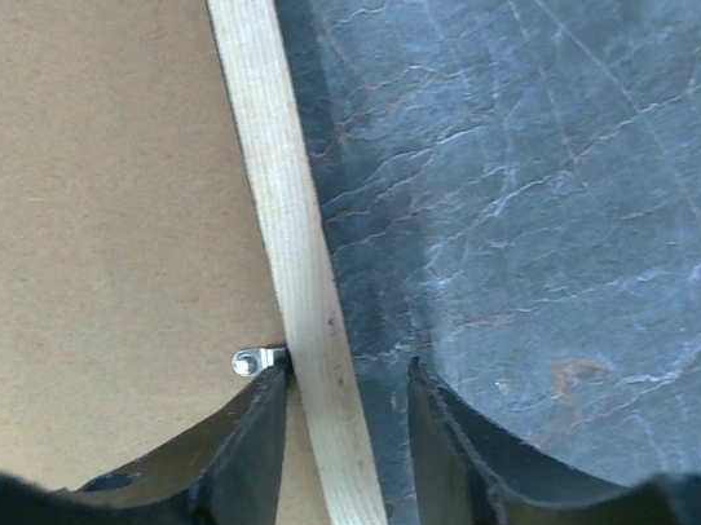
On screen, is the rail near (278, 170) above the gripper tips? yes
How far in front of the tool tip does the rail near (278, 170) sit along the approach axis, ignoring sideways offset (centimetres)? 4
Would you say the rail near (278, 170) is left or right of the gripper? left
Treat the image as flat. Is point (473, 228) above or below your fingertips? above
